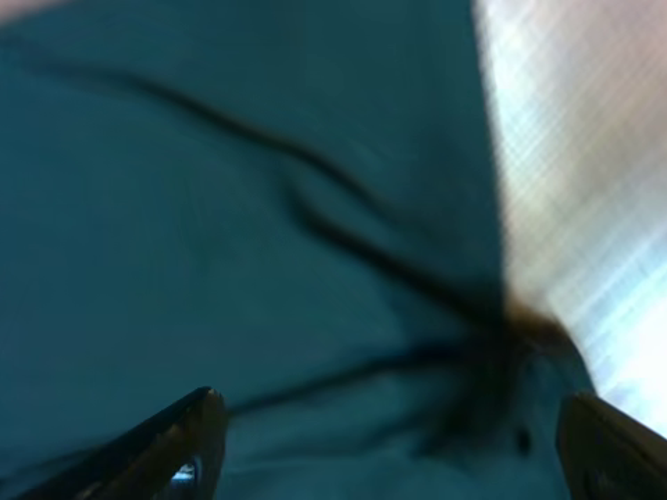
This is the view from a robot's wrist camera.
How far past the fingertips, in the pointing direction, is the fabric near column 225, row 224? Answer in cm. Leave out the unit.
12.8
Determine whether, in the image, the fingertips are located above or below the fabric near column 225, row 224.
below
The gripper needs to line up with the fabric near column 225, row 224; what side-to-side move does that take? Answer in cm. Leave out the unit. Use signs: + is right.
-8.0
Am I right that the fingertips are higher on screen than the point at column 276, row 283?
no
